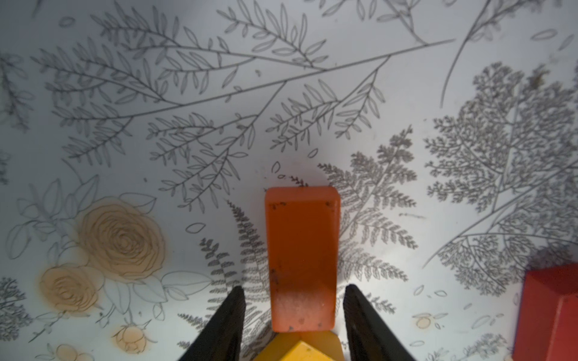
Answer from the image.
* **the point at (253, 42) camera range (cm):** 7
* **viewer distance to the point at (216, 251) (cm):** 10
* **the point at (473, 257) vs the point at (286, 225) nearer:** point at (286, 225)
